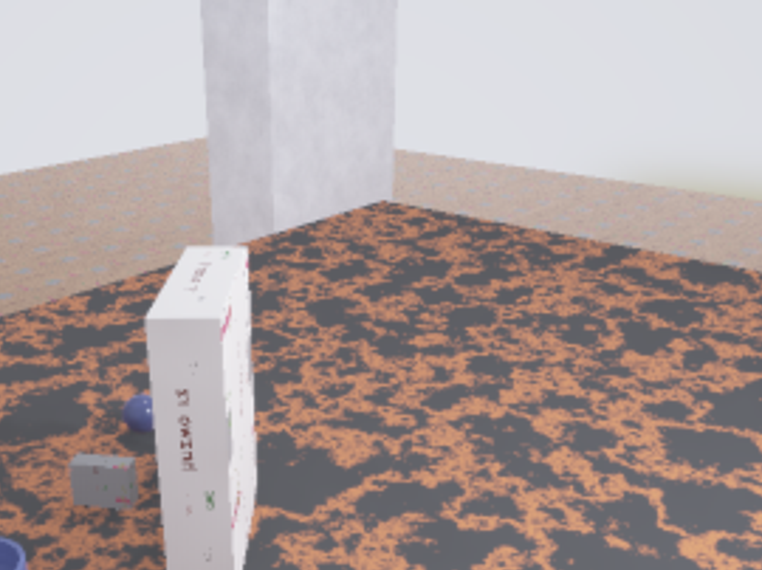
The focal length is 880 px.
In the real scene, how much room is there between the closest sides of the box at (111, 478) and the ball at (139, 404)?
4.3 inches
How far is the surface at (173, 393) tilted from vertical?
0 deg
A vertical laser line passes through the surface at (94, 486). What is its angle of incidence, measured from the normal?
90 deg
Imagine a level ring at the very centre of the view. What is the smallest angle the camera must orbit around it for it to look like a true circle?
71 deg
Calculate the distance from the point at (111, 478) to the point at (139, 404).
5.6 inches
